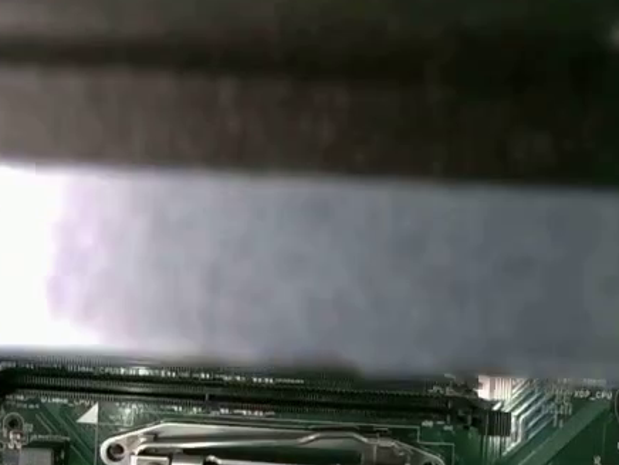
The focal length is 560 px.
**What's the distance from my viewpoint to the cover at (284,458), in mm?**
162mm

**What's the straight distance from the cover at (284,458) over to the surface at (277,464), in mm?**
3mm

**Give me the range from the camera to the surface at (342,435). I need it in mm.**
163mm

